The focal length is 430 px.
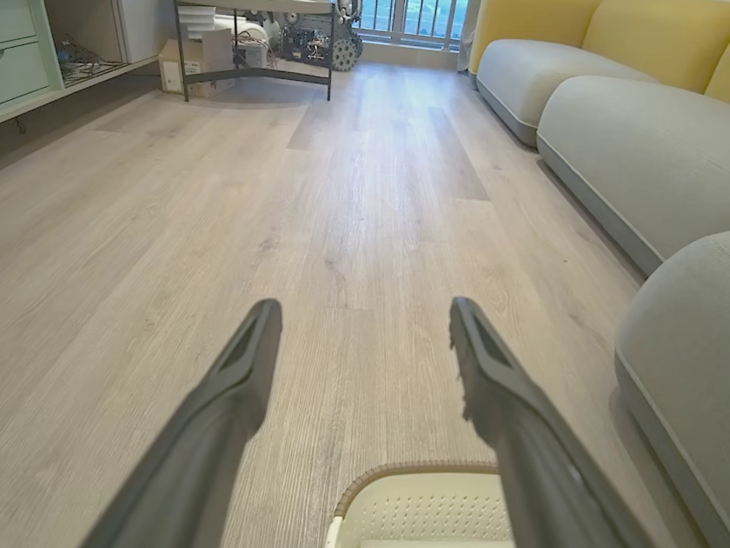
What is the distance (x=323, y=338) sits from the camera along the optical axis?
0.812 metres

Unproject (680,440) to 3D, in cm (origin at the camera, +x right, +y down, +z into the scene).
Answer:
(40.2, 21.3, 52.5)

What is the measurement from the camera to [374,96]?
7.815 ft

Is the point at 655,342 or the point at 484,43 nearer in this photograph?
the point at 655,342

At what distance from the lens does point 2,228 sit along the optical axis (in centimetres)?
103.2

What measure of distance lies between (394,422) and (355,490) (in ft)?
0.810

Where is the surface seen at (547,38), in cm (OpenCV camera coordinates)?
(111.9, -145.2, 251.1)

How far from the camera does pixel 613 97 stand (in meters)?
1.253

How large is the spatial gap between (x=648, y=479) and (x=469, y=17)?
357.5cm

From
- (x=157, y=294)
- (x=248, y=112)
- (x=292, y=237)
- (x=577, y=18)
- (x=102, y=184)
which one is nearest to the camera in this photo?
(x=157, y=294)

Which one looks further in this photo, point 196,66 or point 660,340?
point 196,66

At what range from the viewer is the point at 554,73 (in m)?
1.661

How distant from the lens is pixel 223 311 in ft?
2.784

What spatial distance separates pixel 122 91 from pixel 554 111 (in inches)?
77.77

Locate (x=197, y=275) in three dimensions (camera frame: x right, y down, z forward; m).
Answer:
(-0.368, 0.002, 0.941)

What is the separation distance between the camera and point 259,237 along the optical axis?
42.48 inches

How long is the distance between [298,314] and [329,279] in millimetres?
134

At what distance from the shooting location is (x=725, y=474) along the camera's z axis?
457 mm

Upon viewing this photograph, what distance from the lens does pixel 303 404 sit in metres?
0.688

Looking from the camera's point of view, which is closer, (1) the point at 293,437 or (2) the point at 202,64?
(1) the point at 293,437

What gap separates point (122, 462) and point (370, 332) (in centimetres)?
44.4

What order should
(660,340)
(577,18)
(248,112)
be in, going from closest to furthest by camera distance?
(660,340), (248,112), (577,18)

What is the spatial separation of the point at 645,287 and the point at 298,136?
1441mm
